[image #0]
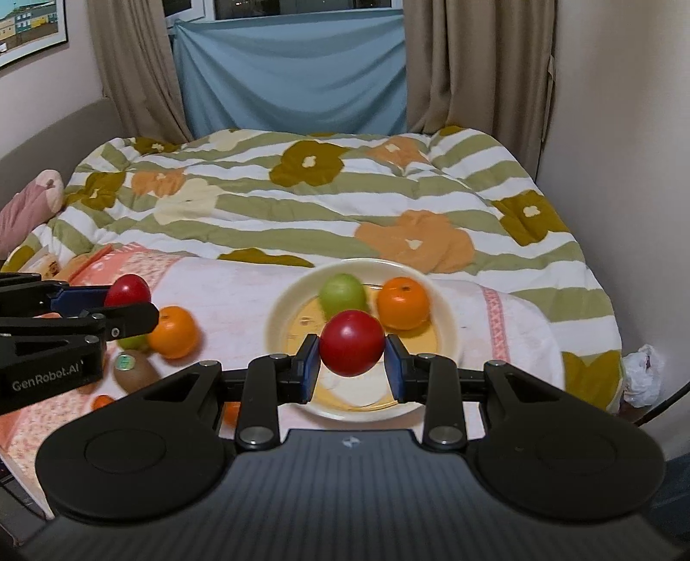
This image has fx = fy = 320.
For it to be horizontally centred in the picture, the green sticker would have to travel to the right.
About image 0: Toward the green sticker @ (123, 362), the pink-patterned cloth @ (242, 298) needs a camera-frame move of 103 millimetres to the left, 61 millimetres down and 120 millimetres back.
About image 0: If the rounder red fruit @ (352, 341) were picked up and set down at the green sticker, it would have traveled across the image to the left.
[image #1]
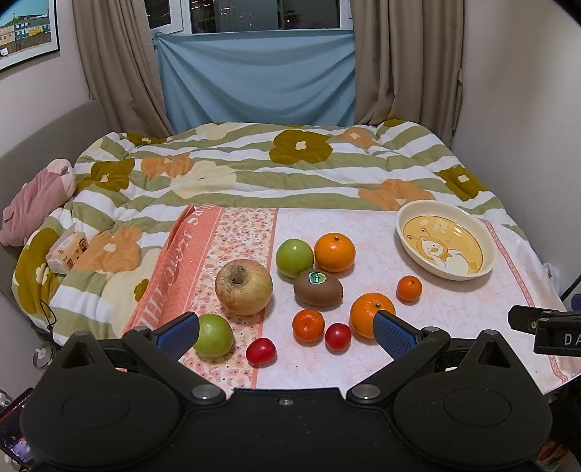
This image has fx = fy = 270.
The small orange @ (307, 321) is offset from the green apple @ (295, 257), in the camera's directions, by 13 millimetres to the right, 73 millimetres down and 62 millimetres back.
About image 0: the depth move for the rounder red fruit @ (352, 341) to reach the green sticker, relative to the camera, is farther
